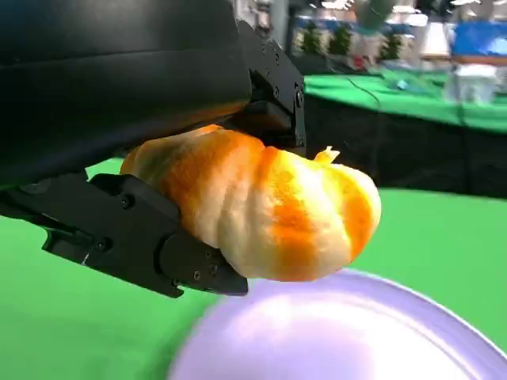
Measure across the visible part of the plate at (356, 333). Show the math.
Actual size ≈ 16.0 cm
Opposite edges: (197, 324), (470, 324)
Size in pixels = 470 - 197 = 273 px
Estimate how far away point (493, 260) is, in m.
0.298
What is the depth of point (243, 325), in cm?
20.7
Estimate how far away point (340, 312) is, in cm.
21.6
